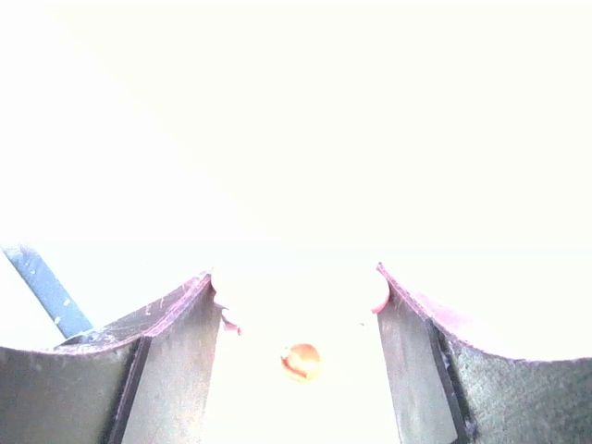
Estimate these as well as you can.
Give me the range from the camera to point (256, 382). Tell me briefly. 33.3 centimetres, roughly.
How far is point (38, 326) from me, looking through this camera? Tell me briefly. Approximately 37.3 centimetres.
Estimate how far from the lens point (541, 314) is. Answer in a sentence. That's 32.3 centimetres.
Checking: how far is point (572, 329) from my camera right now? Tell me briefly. About 31.6 centimetres from the camera.
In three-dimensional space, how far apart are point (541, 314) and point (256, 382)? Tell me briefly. Somewhere around 26.5 centimetres.
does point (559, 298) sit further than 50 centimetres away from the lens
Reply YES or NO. NO
